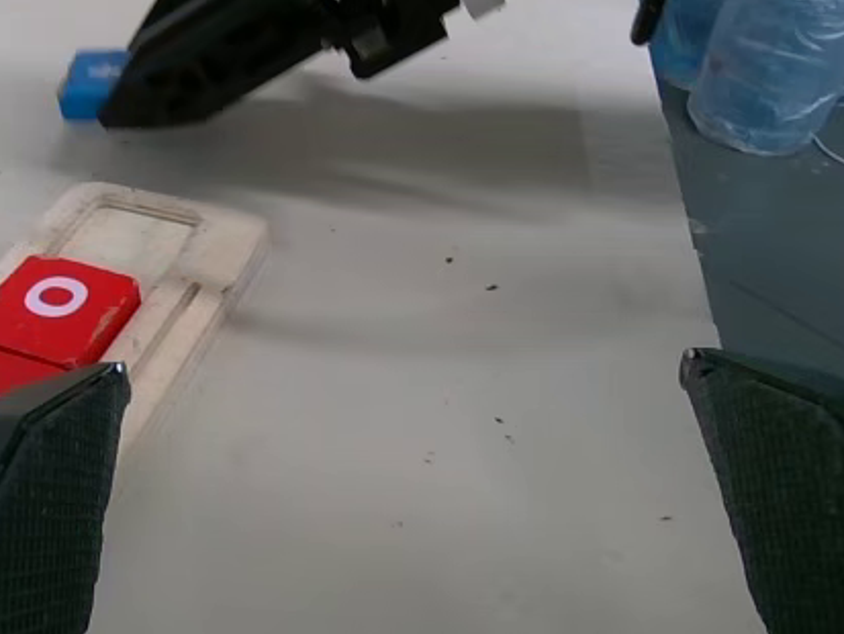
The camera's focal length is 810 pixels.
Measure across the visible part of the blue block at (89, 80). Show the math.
Real size ≈ 2.5 cm
Edges: (72, 121), (103, 49)
Size in pixels = √((103 − 72)² + (121 − 49)²) = 78 px
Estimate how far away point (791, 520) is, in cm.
8.1
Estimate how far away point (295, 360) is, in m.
0.192
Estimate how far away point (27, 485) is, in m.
0.074
